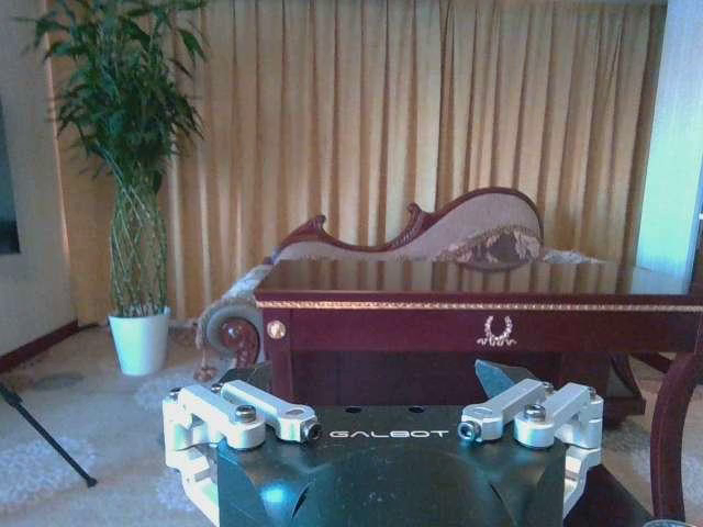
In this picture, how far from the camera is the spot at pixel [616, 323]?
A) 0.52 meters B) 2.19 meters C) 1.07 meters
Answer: C
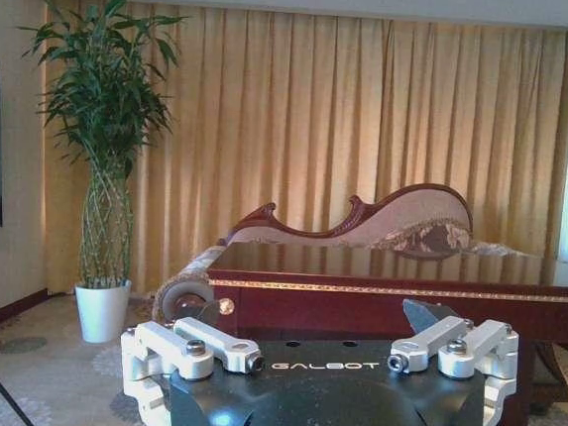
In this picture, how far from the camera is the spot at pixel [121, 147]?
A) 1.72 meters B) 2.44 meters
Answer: B
